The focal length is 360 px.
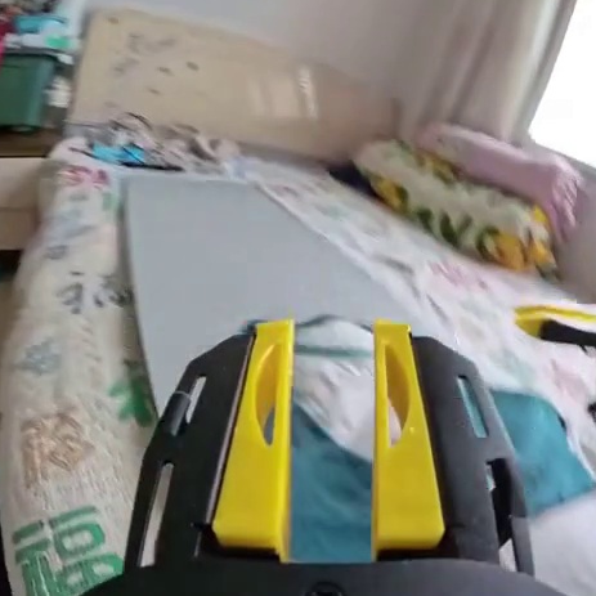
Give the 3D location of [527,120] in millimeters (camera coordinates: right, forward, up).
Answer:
(1629, 2121, 1326)

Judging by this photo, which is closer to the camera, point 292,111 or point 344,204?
point 344,204

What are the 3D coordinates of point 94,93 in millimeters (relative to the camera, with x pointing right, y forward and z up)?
(-1140, 1657, 1128)

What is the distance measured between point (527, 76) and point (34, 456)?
3.06m

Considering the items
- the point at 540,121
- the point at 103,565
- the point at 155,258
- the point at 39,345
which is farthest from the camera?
the point at 540,121

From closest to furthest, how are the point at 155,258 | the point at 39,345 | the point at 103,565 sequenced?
the point at 103,565
the point at 39,345
the point at 155,258

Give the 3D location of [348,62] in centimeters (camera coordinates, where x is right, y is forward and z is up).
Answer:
(34.5, 242.5, 180.5)

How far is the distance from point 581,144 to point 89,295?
9.372 ft

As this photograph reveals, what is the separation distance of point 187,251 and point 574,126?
2690 mm

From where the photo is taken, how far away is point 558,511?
0.35 metres

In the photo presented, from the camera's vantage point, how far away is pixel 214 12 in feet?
5.91

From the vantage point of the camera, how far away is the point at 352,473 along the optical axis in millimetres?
365

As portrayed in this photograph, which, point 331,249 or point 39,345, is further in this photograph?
point 331,249

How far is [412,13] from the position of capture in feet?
7.85

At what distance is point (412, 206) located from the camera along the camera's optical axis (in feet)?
5.90

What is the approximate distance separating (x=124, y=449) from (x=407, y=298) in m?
0.72

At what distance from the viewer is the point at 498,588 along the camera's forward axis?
0.132 ft

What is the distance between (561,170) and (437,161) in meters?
0.72

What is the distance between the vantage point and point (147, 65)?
1.74m

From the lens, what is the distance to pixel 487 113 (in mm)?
2141

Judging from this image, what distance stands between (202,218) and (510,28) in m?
2.59

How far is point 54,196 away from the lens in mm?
960

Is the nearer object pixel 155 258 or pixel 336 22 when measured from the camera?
pixel 155 258
